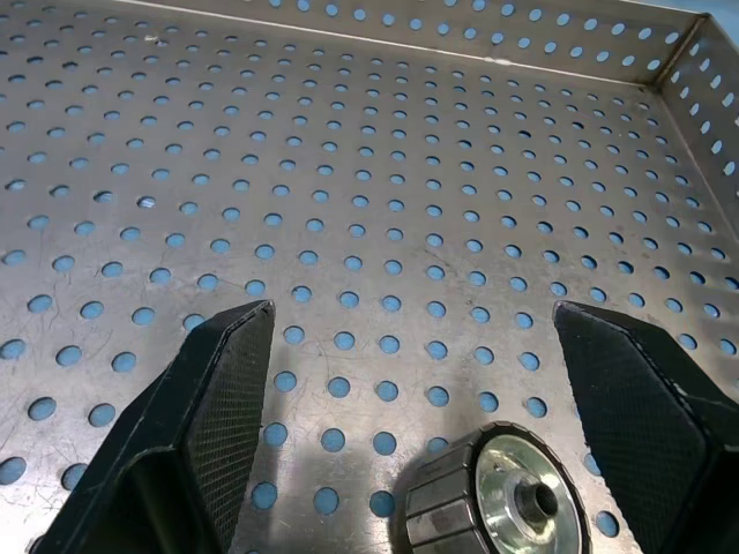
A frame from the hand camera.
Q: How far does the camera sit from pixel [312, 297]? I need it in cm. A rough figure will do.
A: Depth: 16 centimeters.
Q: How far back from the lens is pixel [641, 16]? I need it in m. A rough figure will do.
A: The camera is 0.25 meters from pixel [641, 16].
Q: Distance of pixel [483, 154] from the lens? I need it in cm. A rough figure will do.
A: About 22 centimeters.
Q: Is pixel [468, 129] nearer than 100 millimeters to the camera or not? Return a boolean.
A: False
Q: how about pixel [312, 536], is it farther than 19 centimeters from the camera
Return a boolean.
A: False
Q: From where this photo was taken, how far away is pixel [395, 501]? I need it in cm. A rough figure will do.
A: It's roughly 13 centimeters from the lens.
